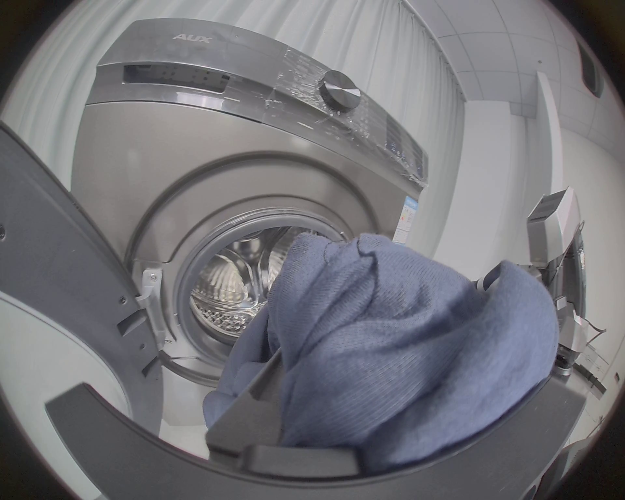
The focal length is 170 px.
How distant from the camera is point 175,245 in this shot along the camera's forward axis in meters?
0.16

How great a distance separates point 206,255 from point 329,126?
22.1 centimetres

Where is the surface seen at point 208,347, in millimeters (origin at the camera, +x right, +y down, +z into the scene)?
(-173, 164, 229)

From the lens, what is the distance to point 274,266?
1.862 feet

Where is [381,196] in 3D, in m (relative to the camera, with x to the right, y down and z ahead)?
(0.124, -0.094, 0.283)

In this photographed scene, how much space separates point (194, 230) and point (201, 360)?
8.99 inches

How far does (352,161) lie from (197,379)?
46.3 centimetres

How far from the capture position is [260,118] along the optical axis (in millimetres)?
148

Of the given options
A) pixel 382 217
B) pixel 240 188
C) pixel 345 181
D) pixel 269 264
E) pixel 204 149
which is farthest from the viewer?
pixel 269 264

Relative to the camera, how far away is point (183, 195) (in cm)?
14.9

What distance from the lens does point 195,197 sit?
15.7cm

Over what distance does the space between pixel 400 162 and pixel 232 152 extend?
0.27 m

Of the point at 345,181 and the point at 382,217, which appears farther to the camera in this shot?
the point at 382,217

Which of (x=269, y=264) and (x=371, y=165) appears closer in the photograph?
(x=371, y=165)

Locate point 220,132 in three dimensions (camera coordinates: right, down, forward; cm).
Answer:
(-9.3, -11.7, 13.7)

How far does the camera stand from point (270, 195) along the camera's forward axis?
0.20m

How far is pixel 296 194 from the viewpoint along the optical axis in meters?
0.22

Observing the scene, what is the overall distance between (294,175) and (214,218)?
11.2cm

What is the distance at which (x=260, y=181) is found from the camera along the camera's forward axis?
18.8 cm

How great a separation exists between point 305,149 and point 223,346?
1.215 feet

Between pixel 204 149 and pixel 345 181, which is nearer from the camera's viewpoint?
pixel 204 149

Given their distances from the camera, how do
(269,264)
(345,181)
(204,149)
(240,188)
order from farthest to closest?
1. (269,264)
2. (345,181)
3. (240,188)
4. (204,149)

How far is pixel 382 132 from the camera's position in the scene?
0.753ft
